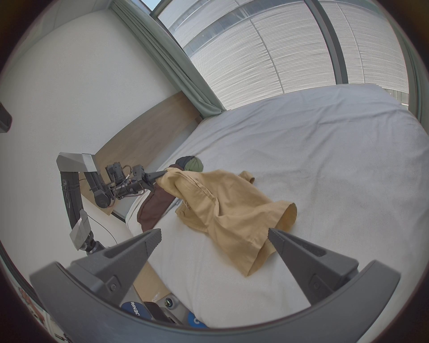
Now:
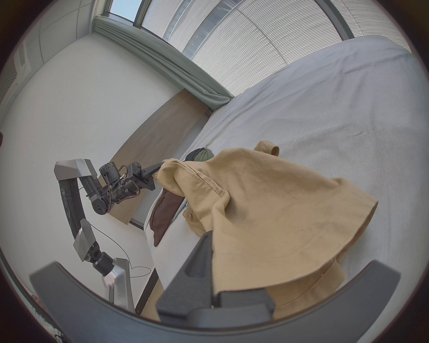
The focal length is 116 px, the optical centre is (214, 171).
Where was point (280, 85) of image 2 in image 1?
[267, 117]
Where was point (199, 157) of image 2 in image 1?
[191, 164]
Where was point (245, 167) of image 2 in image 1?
[231, 186]
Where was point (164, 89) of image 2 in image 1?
[162, 87]
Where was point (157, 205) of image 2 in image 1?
[146, 200]
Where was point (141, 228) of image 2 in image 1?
[122, 220]
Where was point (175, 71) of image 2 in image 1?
[177, 73]
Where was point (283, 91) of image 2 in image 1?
[268, 124]
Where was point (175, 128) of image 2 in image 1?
[167, 128]
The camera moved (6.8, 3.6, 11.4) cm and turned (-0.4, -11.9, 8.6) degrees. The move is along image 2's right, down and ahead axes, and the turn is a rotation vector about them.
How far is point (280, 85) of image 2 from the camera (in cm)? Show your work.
In image 1: (267, 117)
Lens distortion: too large to triangulate
Depth ≈ 45.3 cm
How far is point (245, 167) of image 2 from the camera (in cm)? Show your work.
In image 1: (231, 186)
Lens distortion: small
With the camera's turn undone = (231, 186) rotated by (0.4, 11.9, -8.6) degrees = (259, 181)
Shift in x = 259 - 245 = 14 px
Pixels from centre = 259 - 214 = 45 px
Depth = (focal length * move right - pixels from centre * move ahead) / shift = (116 * 6.8 - 45 * 11.4) / 14 = (788.8 - 513) / 14 = 275.8 / 14 = 19.7 cm
